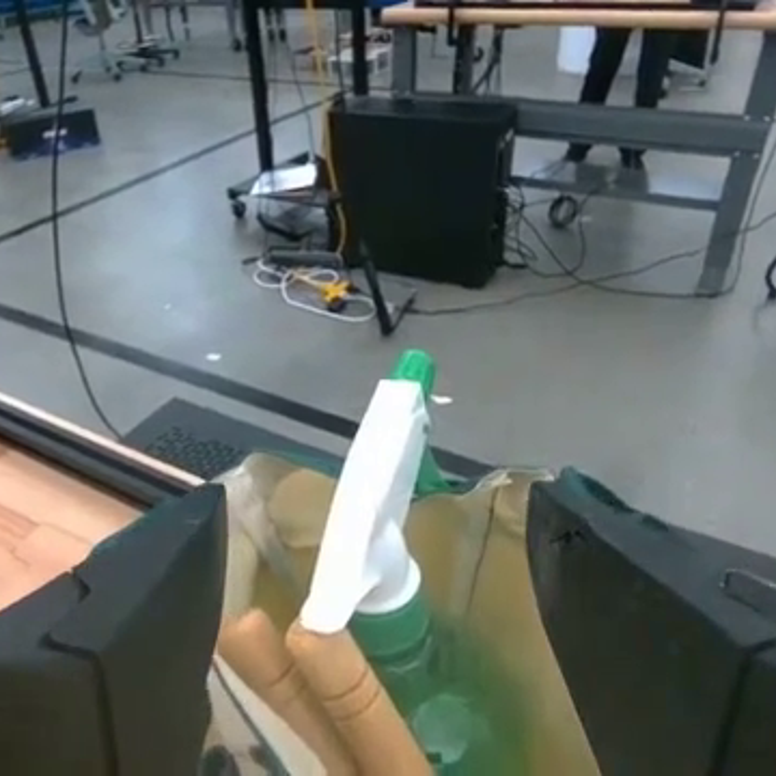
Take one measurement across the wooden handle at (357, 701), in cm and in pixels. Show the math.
Physical size ~ 1.5 cm
Edge pixels: (330, 717), (381, 688)
Size in pixels = sqrt((381 - 330)**2 + (717 - 688)**2) = 59 px
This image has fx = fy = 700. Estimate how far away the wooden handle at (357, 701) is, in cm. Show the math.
Distance from the camera = focal length * physical size / size in pixels = 700 * 1.5 / 59 = 17.8 cm
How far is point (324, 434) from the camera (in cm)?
187.4
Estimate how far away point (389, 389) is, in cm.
21.5
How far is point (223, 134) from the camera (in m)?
4.33
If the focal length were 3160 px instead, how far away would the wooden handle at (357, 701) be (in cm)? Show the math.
Distance from the camera = focal length * physical size / size in pixels = 3160 * 1.5 / 59 = 80.3 cm
